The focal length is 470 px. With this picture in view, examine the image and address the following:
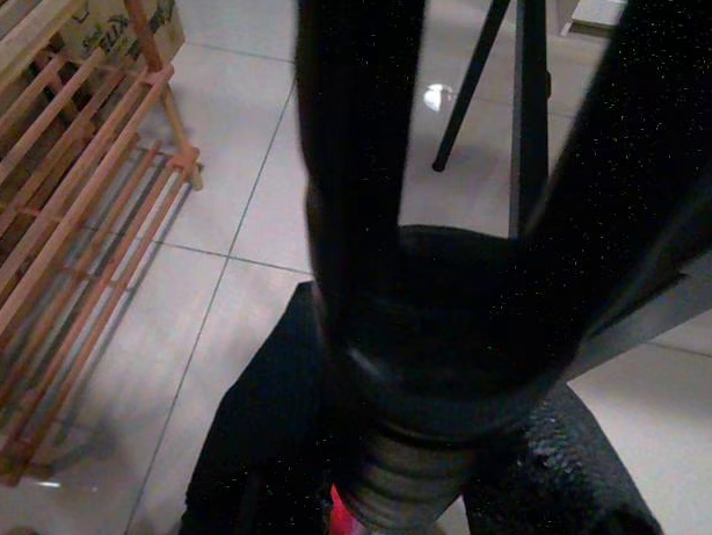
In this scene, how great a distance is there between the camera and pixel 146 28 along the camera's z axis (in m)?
0.625

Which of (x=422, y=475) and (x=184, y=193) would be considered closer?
(x=422, y=475)

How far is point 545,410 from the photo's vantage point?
62 millimetres

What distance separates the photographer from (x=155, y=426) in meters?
0.695

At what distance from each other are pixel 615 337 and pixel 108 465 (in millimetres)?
695

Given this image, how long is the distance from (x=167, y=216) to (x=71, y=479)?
43.9 centimetres

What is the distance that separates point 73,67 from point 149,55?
181 millimetres

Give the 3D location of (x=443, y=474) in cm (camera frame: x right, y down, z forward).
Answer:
(1.1, 2.6, 6.0)

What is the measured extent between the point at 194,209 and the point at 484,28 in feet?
1.883

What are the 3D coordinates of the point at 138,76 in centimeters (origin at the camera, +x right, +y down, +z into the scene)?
(-31.0, -27.3, 67.5)

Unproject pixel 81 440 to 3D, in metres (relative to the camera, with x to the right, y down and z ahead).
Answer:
(-0.392, 0.247, 0.679)

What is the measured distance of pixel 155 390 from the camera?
2.357 feet

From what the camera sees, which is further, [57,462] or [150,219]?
[150,219]

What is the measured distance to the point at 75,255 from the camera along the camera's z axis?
2.569 ft

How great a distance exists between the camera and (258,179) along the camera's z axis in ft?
2.983

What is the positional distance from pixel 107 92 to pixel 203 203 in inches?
9.78

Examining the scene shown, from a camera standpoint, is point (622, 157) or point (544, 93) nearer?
point (622, 157)

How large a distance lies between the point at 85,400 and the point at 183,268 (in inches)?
9.78

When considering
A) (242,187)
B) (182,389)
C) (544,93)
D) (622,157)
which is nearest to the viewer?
(622,157)

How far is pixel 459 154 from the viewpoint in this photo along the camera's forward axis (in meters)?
0.966

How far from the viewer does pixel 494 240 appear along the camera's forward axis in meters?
0.061

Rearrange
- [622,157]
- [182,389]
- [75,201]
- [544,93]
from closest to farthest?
[622,157] < [544,93] < [75,201] < [182,389]

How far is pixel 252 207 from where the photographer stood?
0.880 m
